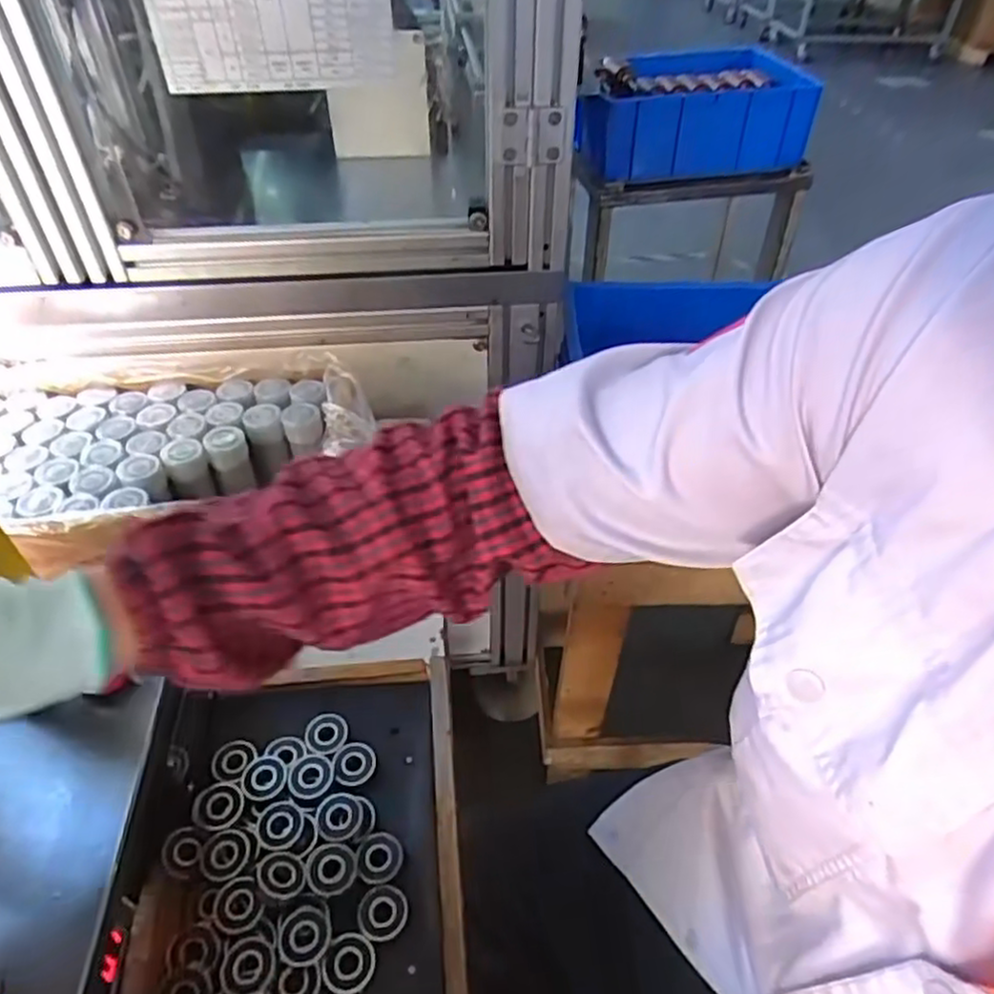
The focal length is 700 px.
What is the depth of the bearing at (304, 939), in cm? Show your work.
Endpoints: (304, 903), (304, 966)
Physical size ≈ 3.8 cm
Size in pixels = 966 - 903 = 63 px
Depth = focal length × physical size / size in pixels = 700 × 3.8 / 63 = 42.2 cm
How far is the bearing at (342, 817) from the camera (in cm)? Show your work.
Endpoints: (341, 792), (341, 841)
Physical size ≈ 3.3 cm
Size in pixels = 841 - 792 = 49 px
Depth = focal length × physical size / size in pixels = 700 × 3.3 / 49 = 47.1 cm
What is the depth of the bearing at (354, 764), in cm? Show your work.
Endpoints: (354, 742), (354, 787)
Physical size ≈ 3.3 cm
Size in pixels = 787 - 742 = 45 px
Depth = focal length × physical size / size in pixels = 700 × 3.3 / 45 = 51.3 cm
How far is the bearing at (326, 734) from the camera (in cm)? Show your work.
Endpoints: (304, 735), (348, 735)
Physical size ≈ 3.3 cm
Size in pixels = 348 - 304 = 44 px
Depth = focal length × physical size / size in pixels = 700 × 3.3 / 44 = 52.5 cm
